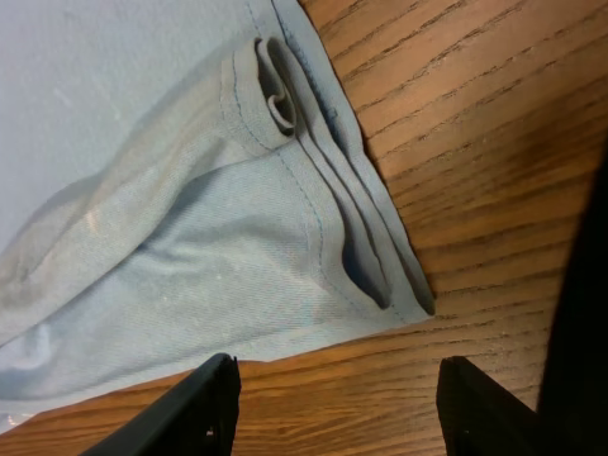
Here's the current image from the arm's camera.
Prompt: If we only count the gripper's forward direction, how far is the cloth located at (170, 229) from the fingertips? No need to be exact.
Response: 8 centimetres forward.

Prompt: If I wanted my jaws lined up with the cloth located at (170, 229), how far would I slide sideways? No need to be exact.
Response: Roughly 7 centimetres left.

